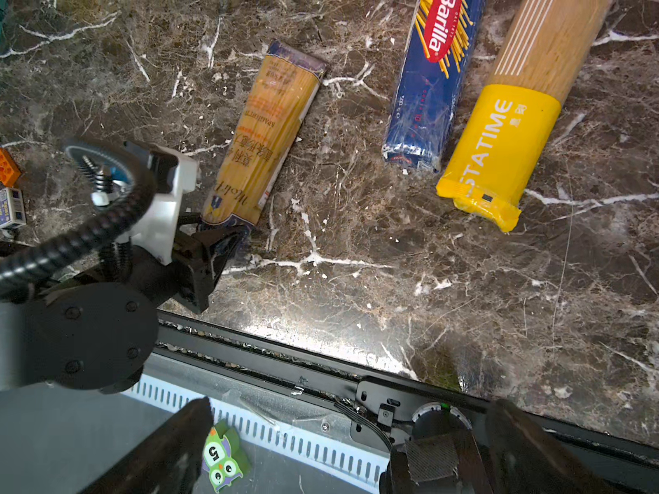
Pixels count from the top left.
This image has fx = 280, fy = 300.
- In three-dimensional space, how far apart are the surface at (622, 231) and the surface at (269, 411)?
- ~44.9 cm
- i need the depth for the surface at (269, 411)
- ~36.5 cm
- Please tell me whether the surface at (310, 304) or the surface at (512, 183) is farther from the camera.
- The surface at (310, 304)
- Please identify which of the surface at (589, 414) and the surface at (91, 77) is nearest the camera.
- The surface at (589, 414)
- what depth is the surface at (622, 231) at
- ~26.6 cm
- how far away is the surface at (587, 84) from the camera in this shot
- ~28.4 cm
